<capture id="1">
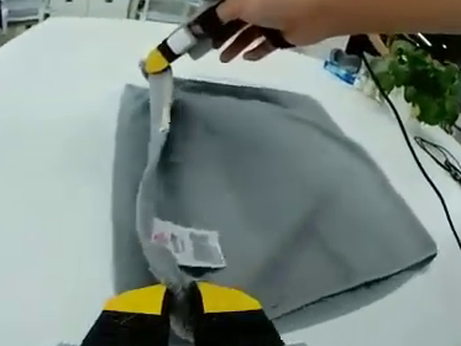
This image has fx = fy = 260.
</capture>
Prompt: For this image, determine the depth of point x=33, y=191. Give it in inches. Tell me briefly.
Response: Depth: 6.5 in.

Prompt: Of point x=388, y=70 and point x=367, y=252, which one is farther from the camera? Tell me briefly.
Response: Point x=388, y=70 is deeper.

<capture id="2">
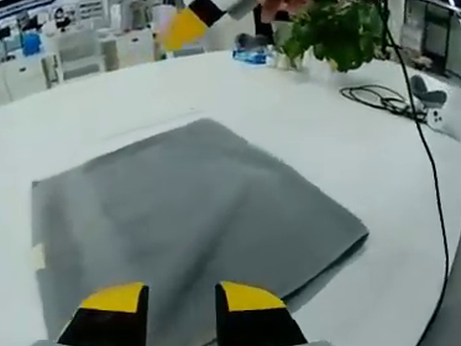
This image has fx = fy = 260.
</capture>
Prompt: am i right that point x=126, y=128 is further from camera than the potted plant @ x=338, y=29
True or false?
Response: false

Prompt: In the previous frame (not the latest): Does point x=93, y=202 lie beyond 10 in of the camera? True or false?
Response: false

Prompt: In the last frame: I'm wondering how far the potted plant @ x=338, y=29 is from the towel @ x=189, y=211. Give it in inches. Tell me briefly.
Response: I'd say 28.9 in.

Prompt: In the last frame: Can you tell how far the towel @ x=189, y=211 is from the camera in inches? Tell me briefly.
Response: 12.8 in.

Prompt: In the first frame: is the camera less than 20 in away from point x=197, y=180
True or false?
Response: true

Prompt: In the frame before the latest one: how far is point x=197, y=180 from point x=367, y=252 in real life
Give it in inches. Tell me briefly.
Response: About 7.3 in.

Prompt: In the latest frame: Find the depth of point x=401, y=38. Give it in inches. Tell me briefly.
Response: 183.2 in from the camera.

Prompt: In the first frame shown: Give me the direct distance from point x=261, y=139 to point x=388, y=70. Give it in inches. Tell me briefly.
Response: 29.2 in

